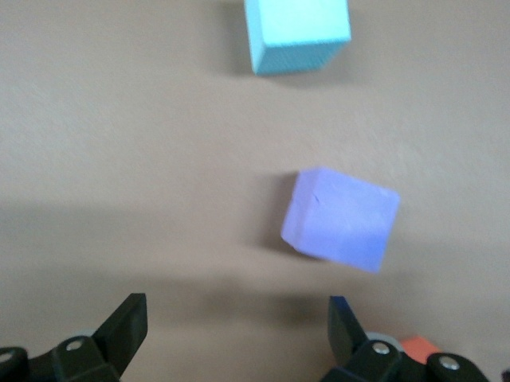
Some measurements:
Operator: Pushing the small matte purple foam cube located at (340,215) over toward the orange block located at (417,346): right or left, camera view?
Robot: right
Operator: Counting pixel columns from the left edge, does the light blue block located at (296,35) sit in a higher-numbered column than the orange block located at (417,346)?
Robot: no
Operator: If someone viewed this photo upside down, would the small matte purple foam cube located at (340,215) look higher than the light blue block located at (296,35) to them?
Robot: yes
